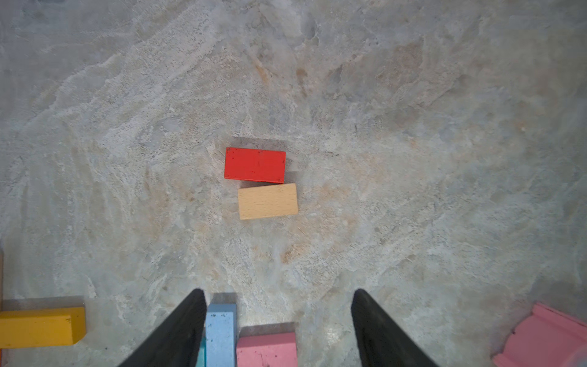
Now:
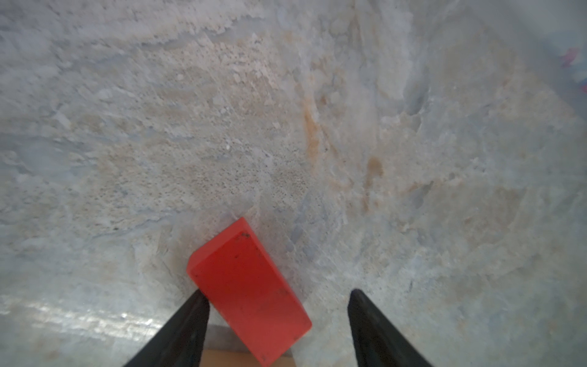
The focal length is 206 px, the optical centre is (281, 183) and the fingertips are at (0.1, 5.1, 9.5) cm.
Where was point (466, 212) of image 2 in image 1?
[376, 72]
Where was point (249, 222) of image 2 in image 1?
[248, 122]
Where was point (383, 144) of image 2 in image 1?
[301, 60]
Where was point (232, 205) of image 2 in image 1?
[238, 117]
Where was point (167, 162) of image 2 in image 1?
[208, 110]
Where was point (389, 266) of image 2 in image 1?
[334, 120]
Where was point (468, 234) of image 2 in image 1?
[386, 84]
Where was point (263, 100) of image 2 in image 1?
[235, 69]
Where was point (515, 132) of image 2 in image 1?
[390, 11]
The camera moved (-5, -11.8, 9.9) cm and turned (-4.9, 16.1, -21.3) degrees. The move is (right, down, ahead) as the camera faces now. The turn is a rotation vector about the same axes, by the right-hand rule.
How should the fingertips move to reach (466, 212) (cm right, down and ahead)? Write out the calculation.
Match in image 1: (376, 72)
Lens distortion: small, but non-square pixels can throw off triangulation
Depth by eye: about 14.3 cm
Right of the camera = (x - centre x) * depth / focal length = (466 - 281) * 14.3 / 206 = 12.8 cm
Down from the camera = (y - centre y) * depth / focal length = (212 - 183) * 14.3 / 206 = 2.0 cm
From the fingertips = (right, down, depth) - fingertips = (12.8, 2.0, 14.3) - (0.1, 5.1, 9.5) = (12.7, -3.1, 4.8) cm
Is that point where the fingertips would close? no
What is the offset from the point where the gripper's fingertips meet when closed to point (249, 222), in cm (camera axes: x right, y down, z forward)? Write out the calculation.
Match in image 1: (248, 122)
Lens distortion: small
Without the rotation = (248, 122) rotated by (4.9, -16.1, 21.3) degrees = (215, 77)
Disparity in y = 77 - 222 = -145 px
Pixels from centre = 77 - 183 = -106 px
Depth = (focal length * move down - pixels from centre * move ahead) / disparity = (206 * (-11.8) - (-106) * 9.9) / (-145) = (-2430.8 - (-1049.4)) / (-145) = -1381.4 / (-145) = 9.5 cm
Right of the camera = (x - centre x) * depth / focal length = (249 - 281) * 9.5 / 206 = -1.5 cm
Down from the camera = (y - centre y) * depth / focal length = (222 - 183) * 9.5 / 206 = 1.8 cm
From the fingertips = (right, down, depth) - fingertips = (-1.5, 1.8, 9.5) - (0.1, 5.1, 9.5) = (-1.6, -3.3, 0.0) cm
Is that point where the fingertips would close? no
